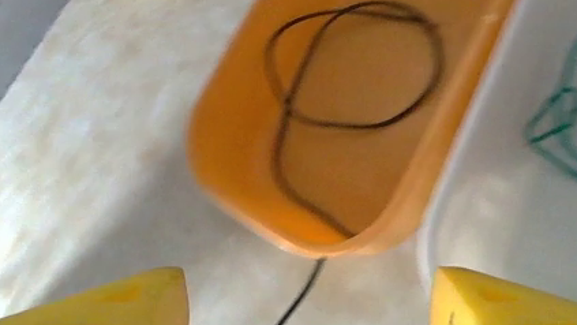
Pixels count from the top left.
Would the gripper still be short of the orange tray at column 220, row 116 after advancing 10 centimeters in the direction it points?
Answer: yes
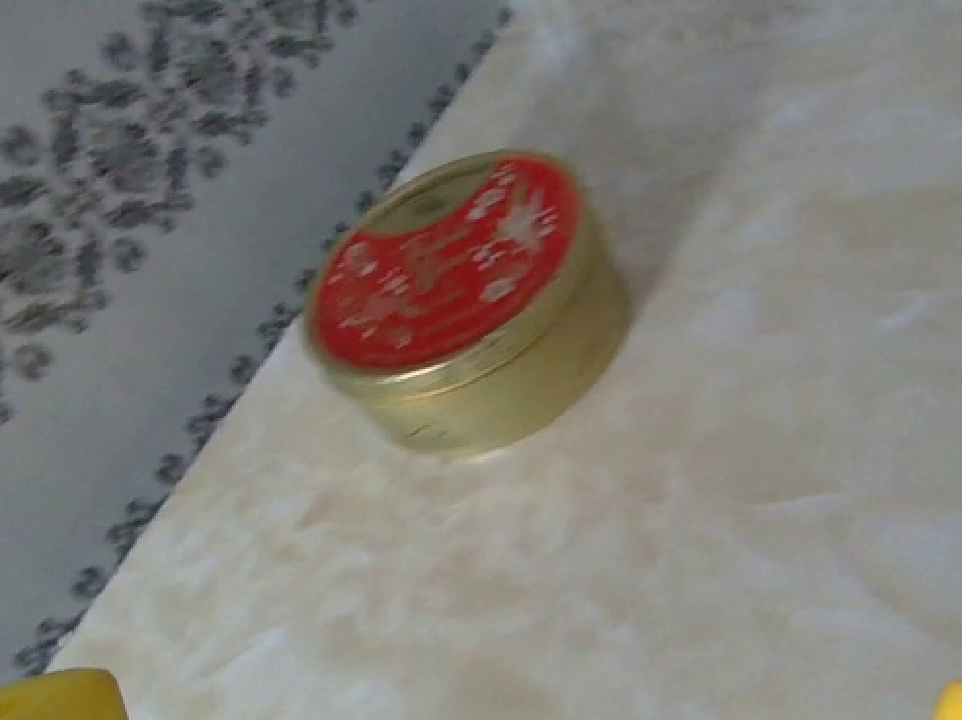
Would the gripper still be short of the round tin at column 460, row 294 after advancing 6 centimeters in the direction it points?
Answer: yes
